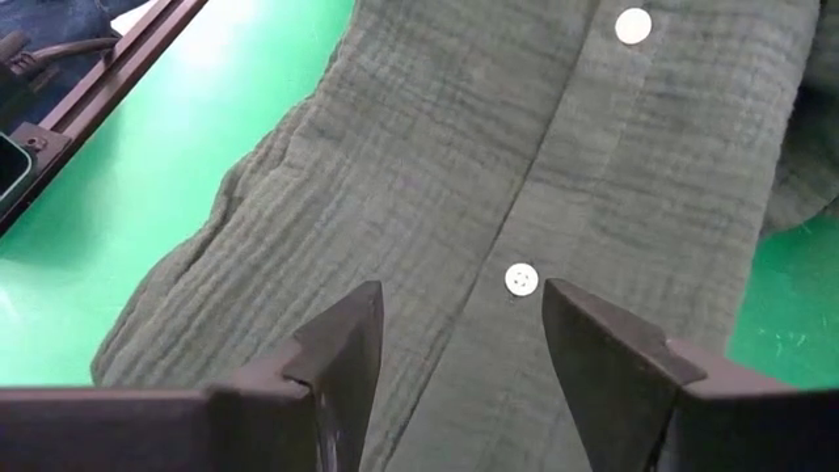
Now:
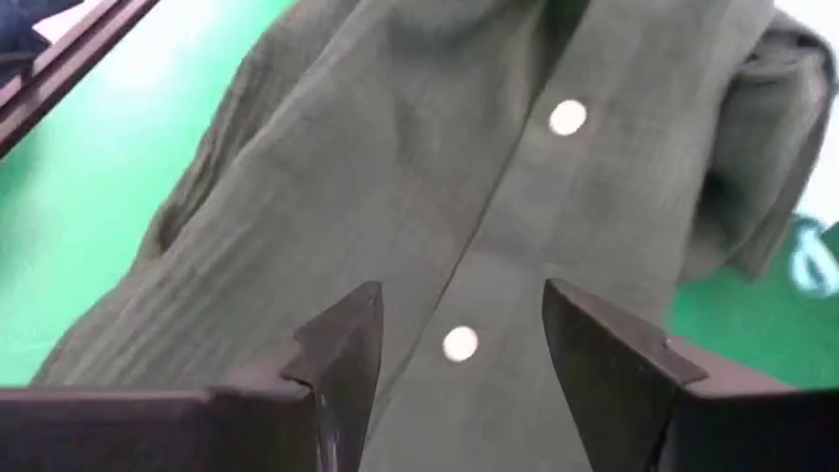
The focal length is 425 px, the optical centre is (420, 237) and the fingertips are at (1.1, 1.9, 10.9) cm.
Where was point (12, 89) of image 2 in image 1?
[96, 73]
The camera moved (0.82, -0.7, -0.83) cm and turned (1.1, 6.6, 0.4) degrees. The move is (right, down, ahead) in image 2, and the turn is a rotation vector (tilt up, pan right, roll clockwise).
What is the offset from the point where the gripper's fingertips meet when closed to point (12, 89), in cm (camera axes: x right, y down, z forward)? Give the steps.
Match in image 1: (96, 73)
Lens distortion: small, but the parallax is too slight for a reliable depth
Estimated depth ~ 20.2 cm
Right of the camera ~ -19.6 cm
Down from the camera ~ -7.1 cm
From the fingertips = (right, down, depth) - fingertips = (-19.6, -7.1, 20.2) - (1.1, 1.9, 10.9) = (-20.7, -9.0, 9.3) cm
Between the fingers? no
